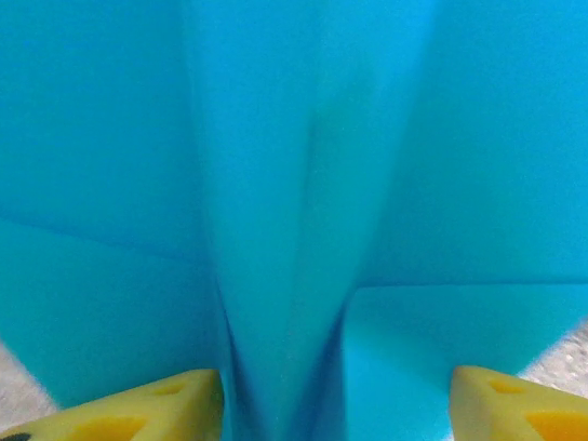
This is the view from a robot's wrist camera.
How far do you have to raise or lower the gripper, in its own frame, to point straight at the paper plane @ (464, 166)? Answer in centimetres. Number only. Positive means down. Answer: -4.4
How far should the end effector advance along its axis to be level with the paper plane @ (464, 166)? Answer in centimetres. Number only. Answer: 2.4
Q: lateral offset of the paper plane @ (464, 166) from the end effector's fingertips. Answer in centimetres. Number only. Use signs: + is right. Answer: 2.9
